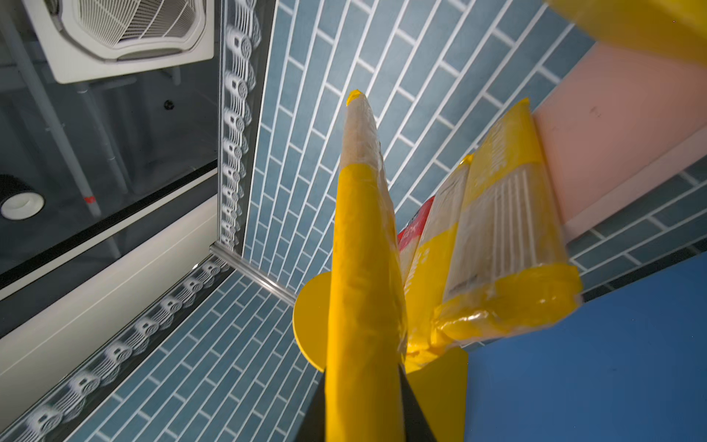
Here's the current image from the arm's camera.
Which is further into the scene, the surface at (585, 141) or the surface at (464, 146)? -> the surface at (464, 146)
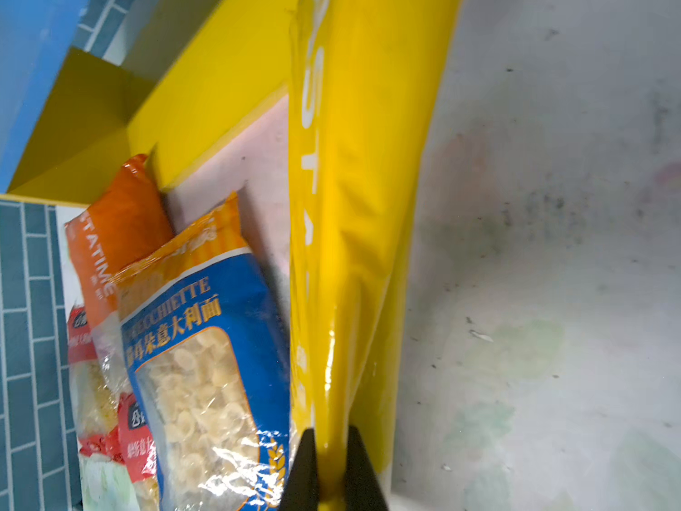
Which is further into the scene, the surface at (133, 366) or the surface at (474, 162)? -> the surface at (133, 366)
